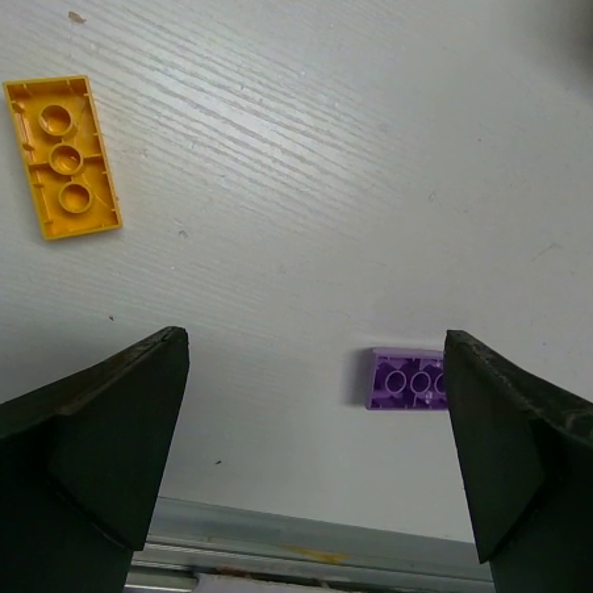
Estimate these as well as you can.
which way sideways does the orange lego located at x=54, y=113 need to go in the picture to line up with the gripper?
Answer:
Right
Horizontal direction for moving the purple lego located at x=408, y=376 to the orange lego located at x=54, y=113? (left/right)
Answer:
Left
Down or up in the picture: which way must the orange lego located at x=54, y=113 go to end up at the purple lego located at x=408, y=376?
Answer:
Down
